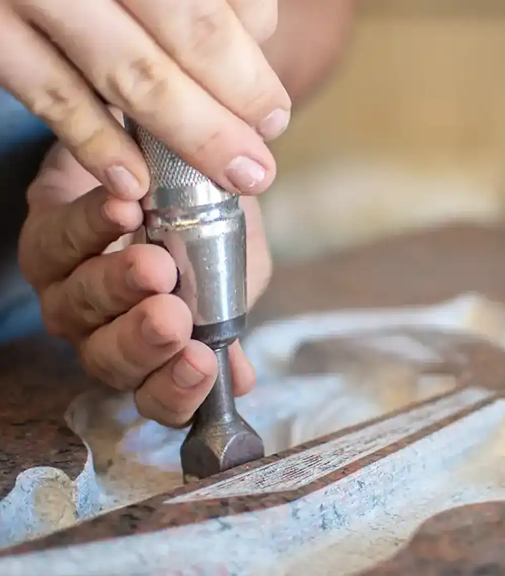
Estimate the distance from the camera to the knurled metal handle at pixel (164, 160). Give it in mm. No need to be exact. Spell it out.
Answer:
Three hundred fifty-seven millimetres
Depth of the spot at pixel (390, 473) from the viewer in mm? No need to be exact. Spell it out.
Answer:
Three hundred forty-eight millimetres
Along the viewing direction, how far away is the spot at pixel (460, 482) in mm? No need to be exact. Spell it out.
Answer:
Three hundred fifty-eight millimetres
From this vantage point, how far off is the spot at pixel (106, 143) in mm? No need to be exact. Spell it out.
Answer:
Three hundred fifty-seven millimetres
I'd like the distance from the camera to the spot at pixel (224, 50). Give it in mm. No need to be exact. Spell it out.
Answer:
Three hundred forty-four millimetres
